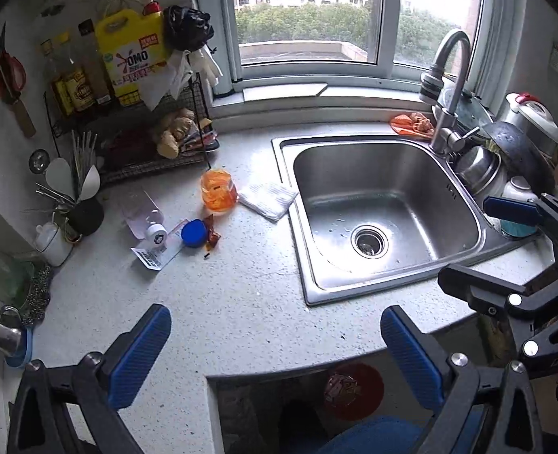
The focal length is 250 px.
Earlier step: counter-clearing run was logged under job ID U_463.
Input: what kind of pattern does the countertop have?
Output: fine speckles
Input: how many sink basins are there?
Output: just one
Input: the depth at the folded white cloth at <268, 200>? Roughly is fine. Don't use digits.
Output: forty-four centimetres
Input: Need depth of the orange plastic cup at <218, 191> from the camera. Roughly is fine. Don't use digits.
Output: forty centimetres
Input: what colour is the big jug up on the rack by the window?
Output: The big jug is yellow.
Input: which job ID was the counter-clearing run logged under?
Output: It was logged under job ID U_463.
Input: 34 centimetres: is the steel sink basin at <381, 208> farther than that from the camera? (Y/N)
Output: Y
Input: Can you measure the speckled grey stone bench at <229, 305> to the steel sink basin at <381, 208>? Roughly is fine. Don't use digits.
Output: fifty-four centimetres
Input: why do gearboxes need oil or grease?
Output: Lubricant cuts friction and wear between the gear teeth and helps carry heat away.
